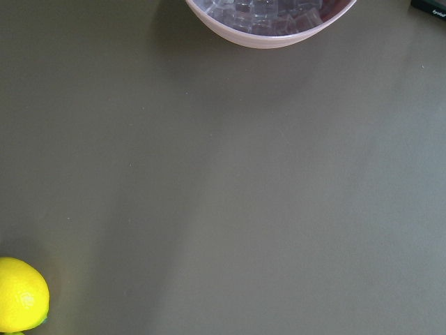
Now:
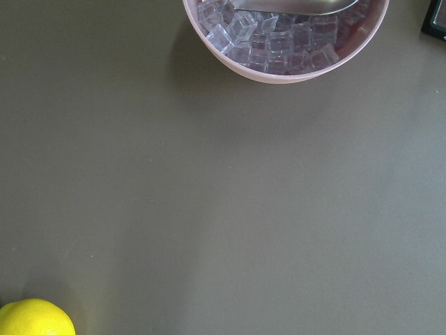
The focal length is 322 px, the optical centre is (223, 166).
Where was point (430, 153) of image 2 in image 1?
[412, 128]
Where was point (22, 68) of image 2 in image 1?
[1, 25]
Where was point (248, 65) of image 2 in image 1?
[231, 26]
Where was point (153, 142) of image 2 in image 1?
[134, 106]
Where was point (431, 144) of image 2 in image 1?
[413, 119]
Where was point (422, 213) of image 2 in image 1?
[400, 188]
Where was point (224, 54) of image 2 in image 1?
[207, 13]
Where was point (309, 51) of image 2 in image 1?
[294, 16]
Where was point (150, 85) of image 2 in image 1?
[133, 47]
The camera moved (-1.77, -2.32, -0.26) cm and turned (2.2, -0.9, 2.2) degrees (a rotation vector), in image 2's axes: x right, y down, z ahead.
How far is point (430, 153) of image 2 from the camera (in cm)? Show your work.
Same point in image 1: (412, 128)
Lens distortion: small
With the camera's turn undone = (412, 128) rotated by (-2.2, 0.9, -2.2) degrees = (417, 133)
Shift in y = 133 - 153 = -20 px
Pixels from centre = 133 - 166 = -33 px
Depth = (focal length · move down - pixels from centre · move ahead) / shift = (322 · (-2.32) - (-33) · (-0.26)) / (-20) = (-747.04 - 8.58) / (-20) = -755.62 / (-20) = 37.8 cm
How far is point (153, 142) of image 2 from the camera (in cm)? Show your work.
Same point in image 1: (134, 106)
Lens distortion: small
With the camera's turn undone = (134, 106) rotated by (-2.2, 0.9, -2.2) degrees = (138, 122)
Shift in y = 122 - 142 = -20 px
Pixels from centre = 122 - 166 = -44 px
Depth = (focal length · move down - pixels from centre · move ahead) / shift = (322 · (-2.32) - (-44) · (-0.26)) / (-20) = (-747.04 - 11.44) / (-20) = -758.48 / (-20) = 37.9 cm
